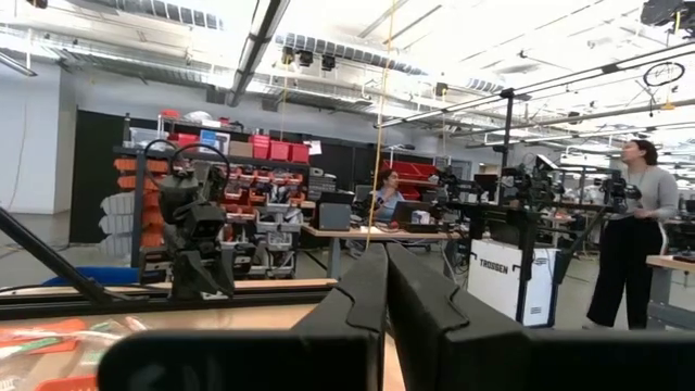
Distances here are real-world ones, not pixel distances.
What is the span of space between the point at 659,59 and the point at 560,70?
103.9cm

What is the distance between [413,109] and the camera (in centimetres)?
535.8

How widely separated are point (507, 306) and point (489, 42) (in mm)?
3238

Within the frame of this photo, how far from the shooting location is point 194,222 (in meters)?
0.546

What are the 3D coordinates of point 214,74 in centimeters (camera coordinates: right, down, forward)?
(-174.6, -159.7, 453.1)

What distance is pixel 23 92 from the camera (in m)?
4.224

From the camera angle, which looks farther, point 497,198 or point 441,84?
point 441,84

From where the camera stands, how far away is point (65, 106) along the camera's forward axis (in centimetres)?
442.3

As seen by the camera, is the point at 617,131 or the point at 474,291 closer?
the point at 474,291

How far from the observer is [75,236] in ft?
12.164

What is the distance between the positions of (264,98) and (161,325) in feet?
15.738

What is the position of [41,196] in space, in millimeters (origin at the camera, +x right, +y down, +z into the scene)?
(-3822, -18, 4317)

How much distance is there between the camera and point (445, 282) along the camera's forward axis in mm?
76

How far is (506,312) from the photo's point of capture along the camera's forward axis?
2331 mm

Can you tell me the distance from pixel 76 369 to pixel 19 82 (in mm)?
5469

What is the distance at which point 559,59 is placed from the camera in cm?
438.4

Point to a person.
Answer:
(640, 232)

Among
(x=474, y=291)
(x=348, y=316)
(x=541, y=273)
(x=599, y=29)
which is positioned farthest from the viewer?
(x=599, y=29)
